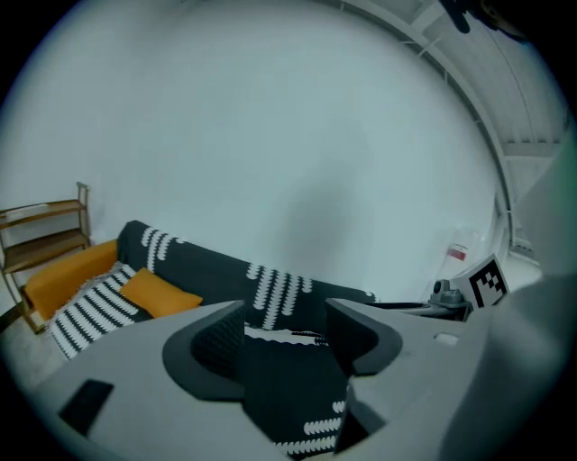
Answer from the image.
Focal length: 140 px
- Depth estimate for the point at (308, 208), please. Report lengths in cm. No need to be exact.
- about 61 centimeters
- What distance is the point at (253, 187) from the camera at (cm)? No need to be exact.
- about 58 centimeters
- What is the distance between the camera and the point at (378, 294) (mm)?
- about 733 millimeters
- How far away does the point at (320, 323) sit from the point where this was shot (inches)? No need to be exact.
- about 25 inches
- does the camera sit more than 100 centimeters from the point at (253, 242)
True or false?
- false
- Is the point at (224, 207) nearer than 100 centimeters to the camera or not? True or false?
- true
